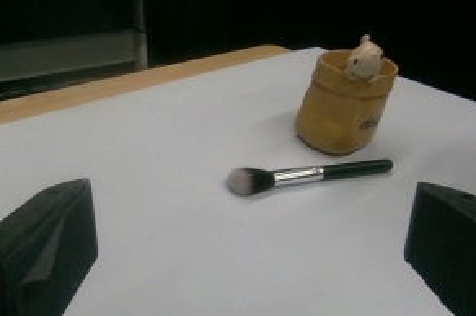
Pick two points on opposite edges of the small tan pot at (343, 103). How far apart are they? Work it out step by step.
Actual size ≈ 7.0 cm
Opposite edges: (309, 88), (380, 115)
Size in pixels = √((380 − 309)² + (115 − 88)²) = 76 px
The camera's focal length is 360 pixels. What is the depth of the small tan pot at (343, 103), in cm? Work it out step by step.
Depth = focal length × actual size / size in pixels = 360 × 7.0 / 76 = 33.2 cm
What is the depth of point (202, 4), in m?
1.698
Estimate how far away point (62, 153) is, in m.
0.310
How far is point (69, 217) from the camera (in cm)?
8.0
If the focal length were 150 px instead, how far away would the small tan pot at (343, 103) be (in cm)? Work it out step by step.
Depth = focal length × actual size / size in pixels = 150 × 7.0 / 76 = 13.8 cm
